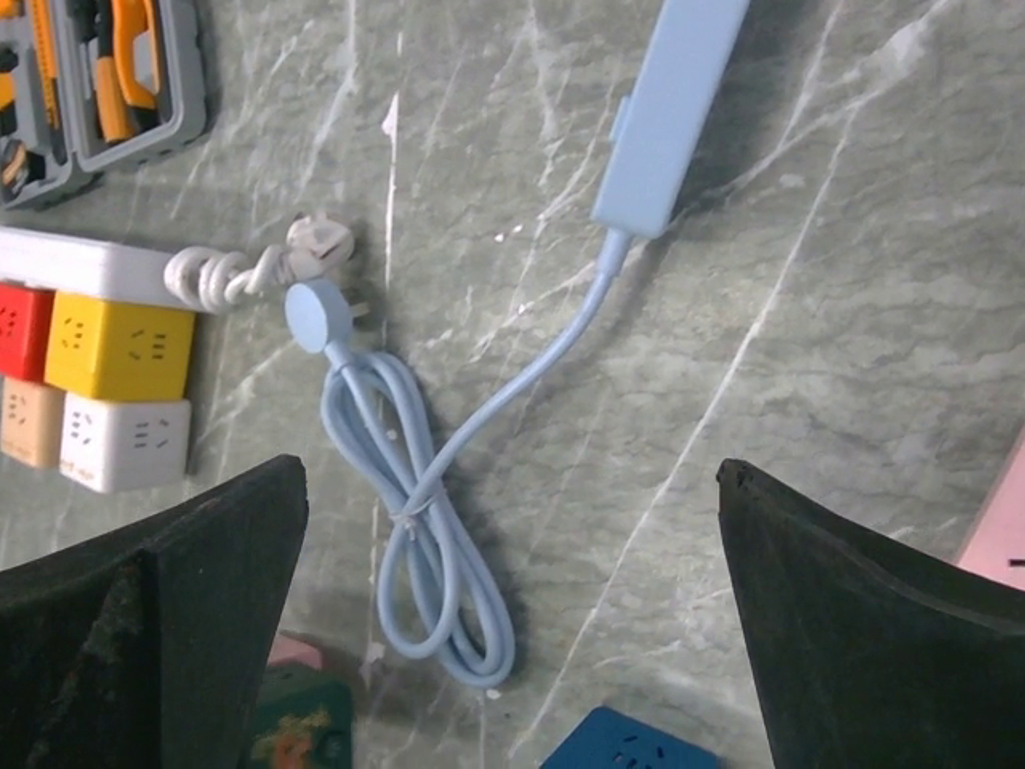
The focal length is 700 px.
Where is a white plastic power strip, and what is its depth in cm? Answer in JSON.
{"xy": [58, 263], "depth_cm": 38.3}
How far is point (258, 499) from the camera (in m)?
0.122
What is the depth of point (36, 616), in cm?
6.9
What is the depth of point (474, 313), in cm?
33.9
